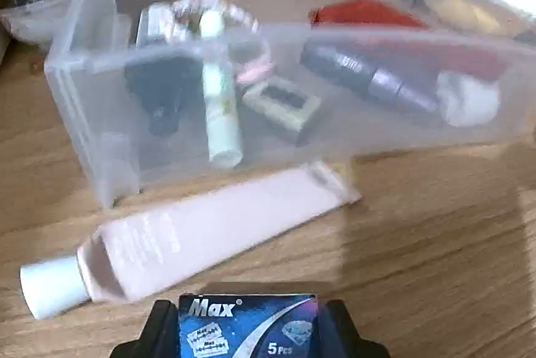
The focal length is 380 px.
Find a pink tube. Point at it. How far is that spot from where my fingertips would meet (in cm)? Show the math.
Where the fingertips would meet: pixel (249, 313), depth: about 13.1 cm
Pink tube: pixel (139, 254), depth: about 13.9 cm
Ahead = object depth - fingertip depth = 13.9 - 13.1 = 0.8 cm
Right of the fingertips: about -4.2 cm
Down from the fingertips: about -2.0 cm
Straight-line distance = sqrt(ahead^2 + right^2 + down^2) = sqrt(0.8^2 + (-4.2)^2 + (-2.0)^2) = 4.7 cm
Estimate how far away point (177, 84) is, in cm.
12.4
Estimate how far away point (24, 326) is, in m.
0.130
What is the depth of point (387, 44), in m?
0.127
